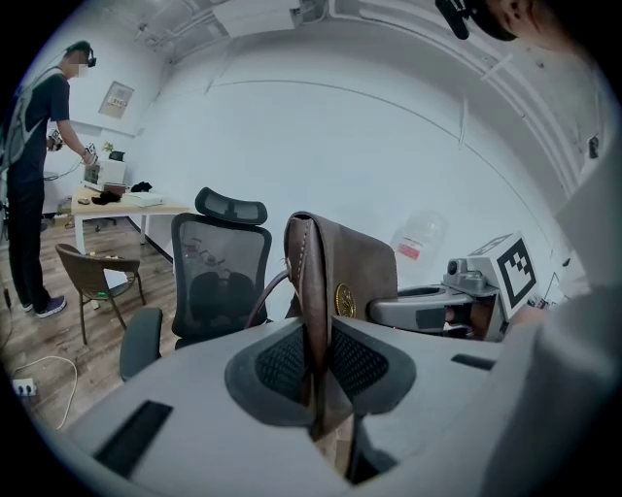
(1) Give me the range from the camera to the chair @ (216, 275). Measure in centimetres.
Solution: 60.6 cm or so.
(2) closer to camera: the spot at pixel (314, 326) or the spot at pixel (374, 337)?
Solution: The spot at pixel (374, 337), I think.
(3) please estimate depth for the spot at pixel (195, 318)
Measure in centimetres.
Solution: About 50.9 cm.
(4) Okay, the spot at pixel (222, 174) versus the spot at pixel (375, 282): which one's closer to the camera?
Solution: Going with the spot at pixel (375, 282).
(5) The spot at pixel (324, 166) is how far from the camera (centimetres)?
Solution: 94.1 cm, roughly.
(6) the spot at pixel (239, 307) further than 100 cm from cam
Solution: no
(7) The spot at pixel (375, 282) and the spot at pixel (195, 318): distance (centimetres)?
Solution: 74.2 cm
